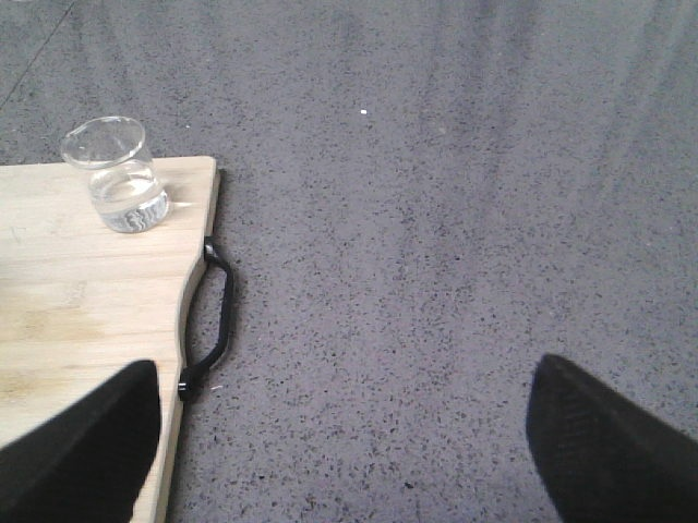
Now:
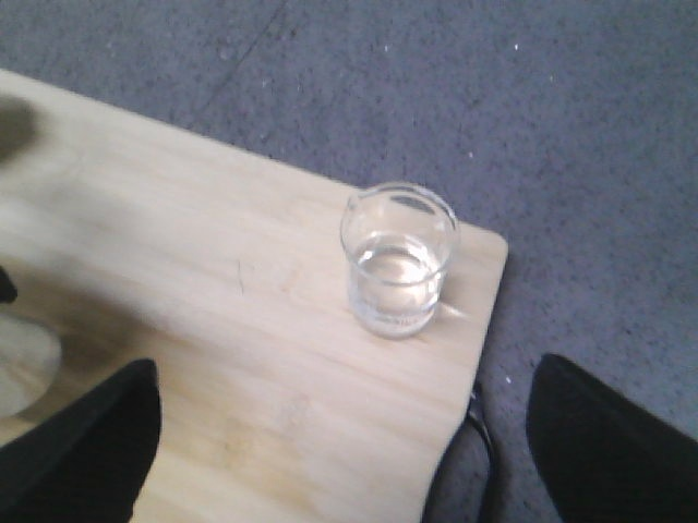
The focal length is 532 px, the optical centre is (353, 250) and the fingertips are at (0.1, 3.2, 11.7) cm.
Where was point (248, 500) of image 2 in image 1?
[50, 348]
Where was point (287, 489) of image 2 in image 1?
[79, 331]
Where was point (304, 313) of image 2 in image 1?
[71, 239]
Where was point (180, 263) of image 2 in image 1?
out of view
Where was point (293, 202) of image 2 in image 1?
[48, 182]
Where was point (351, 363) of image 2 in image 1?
[114, 254]
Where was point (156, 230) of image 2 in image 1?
out of view
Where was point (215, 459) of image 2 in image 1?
[19, 336]
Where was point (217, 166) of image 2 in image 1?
out of view
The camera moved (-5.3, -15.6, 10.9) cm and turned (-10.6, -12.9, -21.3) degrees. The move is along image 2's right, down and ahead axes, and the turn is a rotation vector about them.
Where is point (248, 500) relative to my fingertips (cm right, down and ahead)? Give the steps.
Match in image 1: (50, 348)
Lens distortion: small
Corrected for the turn = (50, 348) rotated by (10.6, 12.9, 21.3) degrees = (195, 161)
Parallax in y = 161 - 500 = -339 px
Pixels from centre = 161 - 250 = -89 px
Depth = (focal length × move down - pixels from centre × move ahead) / parallax = (532 × (-15.6) - (-89) × 10.9) / (-339) = (-8299.2 - (-970.1)) / (-339) = -7329.1 / (-339) = 21.6 cm
Right of the camera = (x - centre x) × depth / focal length = (248 - 353) × 21.6 / 532 = -4.3 cm
Down from the camera = (y - centre y) × depth / focal length = (500 - 250) × 21.6 / 532 = 10.2 cm
From the fingertips = (right, down, depth) - fingertips = (-4.3, 10.2, 21.6) - (0.1, 3.2, 11.7) = (-4.4, 7.0, 9.9) cm
Would closing now pinch that exact spot? no
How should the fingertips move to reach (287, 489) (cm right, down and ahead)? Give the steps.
Match in image 1: (79, 331)
Lens distortion: small
Corrected for the turn = (79, 331) rotated by (10.6, 12.9, 21.3) degrees = (222, 156)
Parallax in y = 156 - 489 = -333 px
Pixels from centre = 156 - 250 = -94 px
Depth = (focal length × move down - pixels from centre × move ahead) / parallax = (532 × (-15.6) - (-94) × 10.9) / (-333) = (-8299.2 - (-1024.6)) / (-333) = -7274.6 / (-333) = 21.8 cm
Right of the camera = (x - centre x) × depth / focal length = (287 - 353) × 21.8 / 532 = -2.7 cm
Down from the camera = (y - centre y) × depth / focal length = (489 - 250) × 21.8 / 532 = 9.8 cm
From the fingertips = (right, down, depth) - fingertips = (-2.7, 9.8, 21.8) - (0.1, 3.2, 11.7) = (-2.8, 6.6, 10.1) cm
Would closing now pinch that exact spot? no
